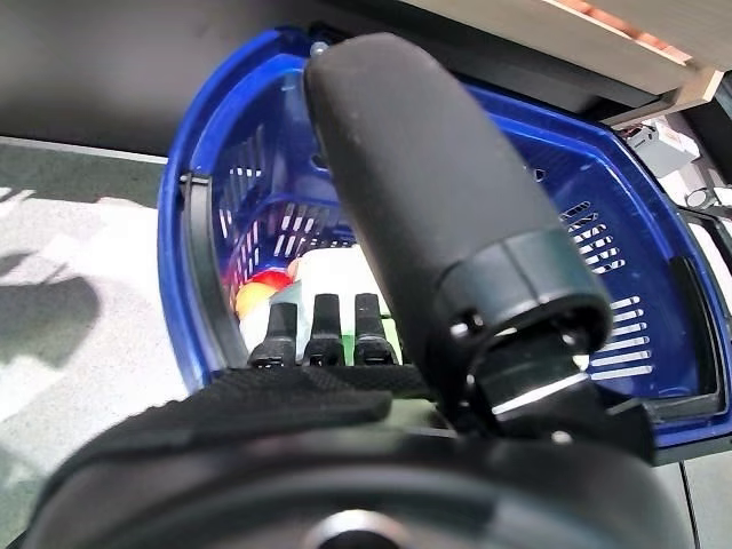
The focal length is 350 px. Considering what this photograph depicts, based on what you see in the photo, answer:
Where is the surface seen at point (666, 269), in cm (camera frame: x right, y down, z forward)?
(25.0, 0.1, 28.7)

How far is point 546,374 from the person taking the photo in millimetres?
52

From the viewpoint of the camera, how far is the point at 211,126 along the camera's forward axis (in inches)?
8.89

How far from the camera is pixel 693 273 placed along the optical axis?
10.62 inches

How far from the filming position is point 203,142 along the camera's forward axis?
8.74 inches

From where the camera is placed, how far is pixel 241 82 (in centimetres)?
23.9

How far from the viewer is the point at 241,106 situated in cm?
23.6

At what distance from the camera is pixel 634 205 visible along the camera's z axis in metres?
0.303

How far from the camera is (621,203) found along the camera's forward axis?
0.309 m

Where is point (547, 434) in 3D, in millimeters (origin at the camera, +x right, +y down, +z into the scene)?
(27, 24, 51)
